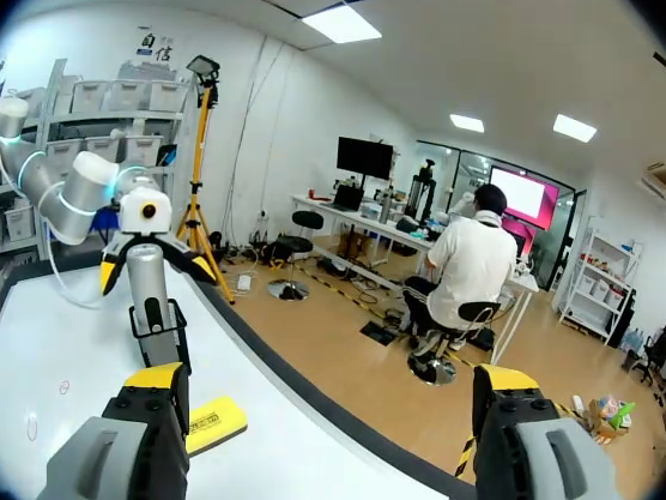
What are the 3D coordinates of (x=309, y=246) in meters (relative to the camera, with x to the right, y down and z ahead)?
(-0.189, -0.030, 2.044)

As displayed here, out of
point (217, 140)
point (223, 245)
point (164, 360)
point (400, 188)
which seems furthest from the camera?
point (400, 188)

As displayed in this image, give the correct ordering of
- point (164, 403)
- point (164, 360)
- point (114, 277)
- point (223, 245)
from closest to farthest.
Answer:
1. point (164, 403)
2. point (114, 277)
3. point (164, 360)
4. point (223, 245)

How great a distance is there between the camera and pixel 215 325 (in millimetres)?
432

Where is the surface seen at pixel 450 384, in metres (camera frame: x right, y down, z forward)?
(0.791, 0.885, 1.380)

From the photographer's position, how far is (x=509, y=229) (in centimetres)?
167.0

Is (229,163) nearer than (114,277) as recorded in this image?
No

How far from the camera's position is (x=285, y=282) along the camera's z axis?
2335 mm

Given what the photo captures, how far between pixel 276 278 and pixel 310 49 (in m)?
2.849

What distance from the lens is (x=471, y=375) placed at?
58.00 inches

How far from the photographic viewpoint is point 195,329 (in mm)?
406

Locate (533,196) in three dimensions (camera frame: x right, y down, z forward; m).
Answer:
(1.539, -0.431, 1.459)

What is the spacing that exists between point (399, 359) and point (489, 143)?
4.992 m

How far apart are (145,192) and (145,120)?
1.740 m

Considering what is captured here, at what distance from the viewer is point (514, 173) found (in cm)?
155.7

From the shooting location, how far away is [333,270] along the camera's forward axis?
9.439 feet

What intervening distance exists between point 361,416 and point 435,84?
3.785 metres

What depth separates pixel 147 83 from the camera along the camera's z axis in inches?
45.83

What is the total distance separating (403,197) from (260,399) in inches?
175.99

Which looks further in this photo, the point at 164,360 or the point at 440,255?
the point at 440,255

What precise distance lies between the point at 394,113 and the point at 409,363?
4.552m

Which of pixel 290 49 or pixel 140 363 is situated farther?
pixel 290 49

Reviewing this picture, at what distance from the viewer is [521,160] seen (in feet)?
13.815
